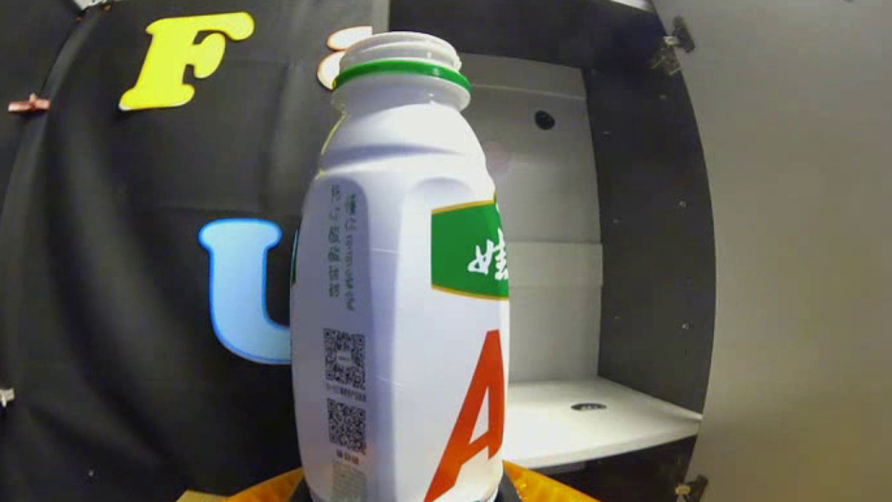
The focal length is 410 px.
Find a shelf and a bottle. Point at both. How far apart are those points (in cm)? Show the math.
Shelf: at (585, 423), depth ≈ 39.6 cm
Bottle: at (401, 319), depth ≈ 8.9 cm
Offset across the image ≈ 26.8 cm
Depth offset = 39.6 - 8.9 = 30.7 cm
Distance = sqrt(offset across the image^2 + depth offset^2) = sqrt(26.8^2 + 30.7^2) = 40.8 cm
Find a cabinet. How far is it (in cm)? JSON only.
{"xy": [611, 228], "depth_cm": 59.5}
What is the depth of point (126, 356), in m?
0.671
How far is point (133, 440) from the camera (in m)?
0.666
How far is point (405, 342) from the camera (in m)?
0.089
